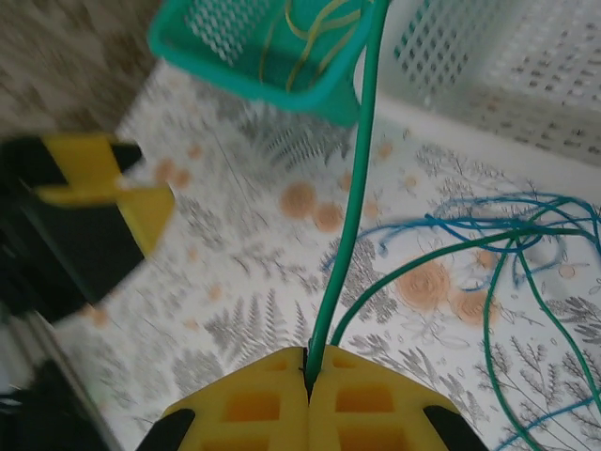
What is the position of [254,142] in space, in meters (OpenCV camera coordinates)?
(-0.057, -0.095, 0.422)

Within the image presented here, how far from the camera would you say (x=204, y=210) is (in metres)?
0.43

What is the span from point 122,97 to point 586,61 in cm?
63.8

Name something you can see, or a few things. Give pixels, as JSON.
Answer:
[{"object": "green cable", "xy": [352, 207]}]

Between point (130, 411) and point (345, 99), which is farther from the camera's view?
point (130, 411)

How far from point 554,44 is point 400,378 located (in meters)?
0.34

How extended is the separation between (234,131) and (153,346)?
264 mm

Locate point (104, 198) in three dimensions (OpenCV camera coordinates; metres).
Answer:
(-0.096, -0.013, 0.177)

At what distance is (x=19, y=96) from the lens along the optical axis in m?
0.52

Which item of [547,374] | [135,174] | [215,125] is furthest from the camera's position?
[135,174]

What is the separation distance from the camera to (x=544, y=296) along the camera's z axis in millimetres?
253

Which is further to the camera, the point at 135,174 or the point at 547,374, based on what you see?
the point at 135,174

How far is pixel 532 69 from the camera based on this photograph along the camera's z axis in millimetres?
295

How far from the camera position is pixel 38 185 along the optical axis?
0.25 metres

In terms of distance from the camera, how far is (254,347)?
1.138 ft

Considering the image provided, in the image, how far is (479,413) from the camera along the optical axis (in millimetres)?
251

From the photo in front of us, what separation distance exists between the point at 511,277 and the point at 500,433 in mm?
106

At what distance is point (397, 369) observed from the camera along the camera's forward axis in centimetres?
28.3
